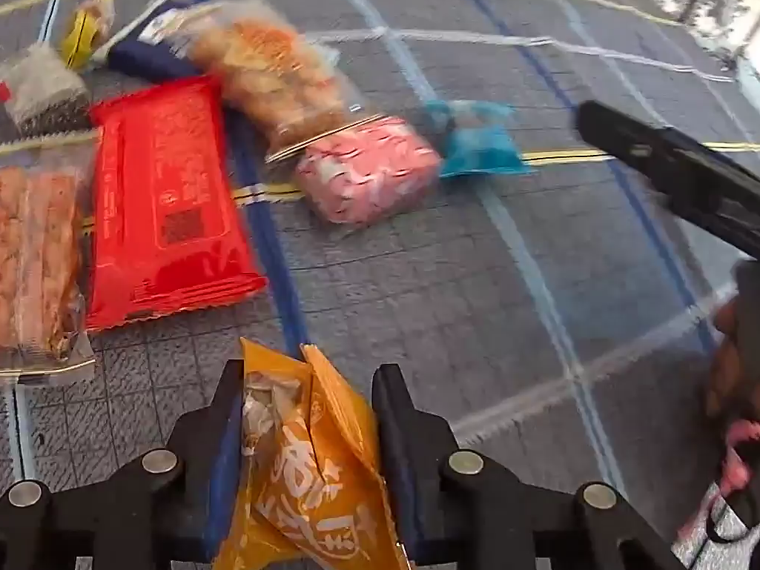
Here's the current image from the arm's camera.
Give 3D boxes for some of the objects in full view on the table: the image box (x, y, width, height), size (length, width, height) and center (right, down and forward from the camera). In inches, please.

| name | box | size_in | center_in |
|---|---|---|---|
| red snack packet | [87, 77, 179, 254] | [4.1, 2.3, 0.7] | [-3.2, -1.4, 6.1] |
| pink snack packet | [295, 116, 146, 110] | [2.0, 1.3, 1.0] | [-0.2, -1.6, 6.9] |

